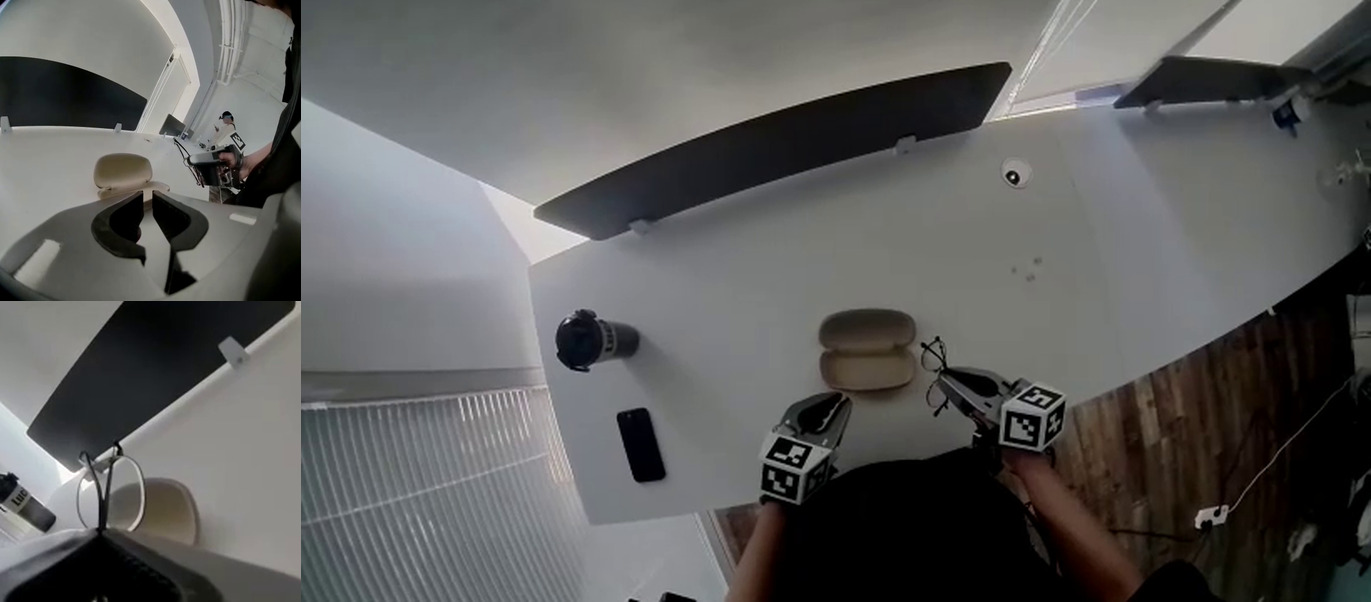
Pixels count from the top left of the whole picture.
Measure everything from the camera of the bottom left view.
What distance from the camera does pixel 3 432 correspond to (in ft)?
2.766

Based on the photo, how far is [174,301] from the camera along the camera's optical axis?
1.187 ft

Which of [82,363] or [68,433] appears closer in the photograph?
[82,363]

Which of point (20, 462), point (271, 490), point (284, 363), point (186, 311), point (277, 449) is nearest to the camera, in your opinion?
point (271, 490)

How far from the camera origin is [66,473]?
0.988 m

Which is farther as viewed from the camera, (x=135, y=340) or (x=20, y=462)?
(x=20, y=462)

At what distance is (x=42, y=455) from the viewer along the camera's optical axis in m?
0.959

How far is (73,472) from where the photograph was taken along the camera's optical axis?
2.483 ft

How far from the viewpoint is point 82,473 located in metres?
0.749

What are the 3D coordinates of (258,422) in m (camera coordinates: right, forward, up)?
(0.147, 0.286, 0.036)

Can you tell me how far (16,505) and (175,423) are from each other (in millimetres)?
486

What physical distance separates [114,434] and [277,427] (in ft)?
1.440

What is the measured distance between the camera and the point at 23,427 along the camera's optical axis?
91.8cm

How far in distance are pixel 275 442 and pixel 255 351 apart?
253mm

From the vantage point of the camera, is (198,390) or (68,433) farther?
(68,433)

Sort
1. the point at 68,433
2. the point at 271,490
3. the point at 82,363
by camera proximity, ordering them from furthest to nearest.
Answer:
1. the point at 68,433
2. the point at 82,363
3. the point at 271,490

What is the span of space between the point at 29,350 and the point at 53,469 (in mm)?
570

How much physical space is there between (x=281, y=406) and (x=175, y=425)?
9.20 inches

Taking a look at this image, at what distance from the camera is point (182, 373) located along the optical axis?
1.510ft

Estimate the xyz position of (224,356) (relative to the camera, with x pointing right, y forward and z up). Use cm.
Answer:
(15.7, 41.7, 18.9)

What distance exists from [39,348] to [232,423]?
697 mm

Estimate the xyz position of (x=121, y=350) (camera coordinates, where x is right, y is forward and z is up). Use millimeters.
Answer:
(-60, 442, 223)

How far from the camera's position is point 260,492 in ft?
0.719
